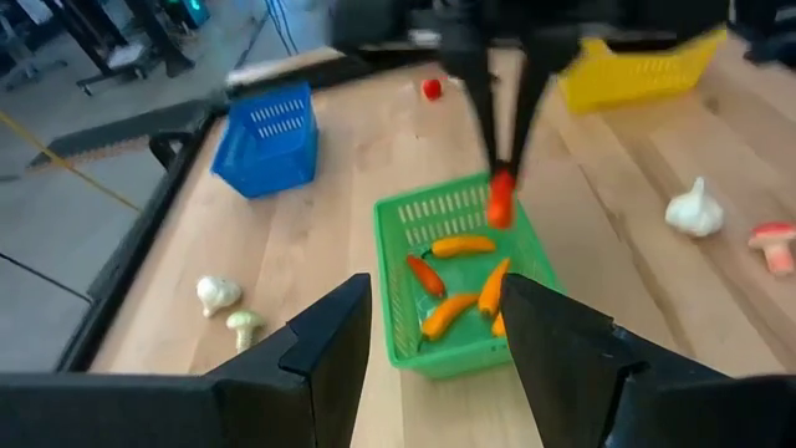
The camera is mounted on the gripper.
### If this photo were printed and then turned round through a full circle, which side would the white garlic at (694, 213) be on, left or right?
A. left
B. right
B

### If I poke the right side of the small orange-red pepper at (432, 284), as seen in the image, does it move closer to the white garlic at (694, 213)?
A. no
B. yes
A

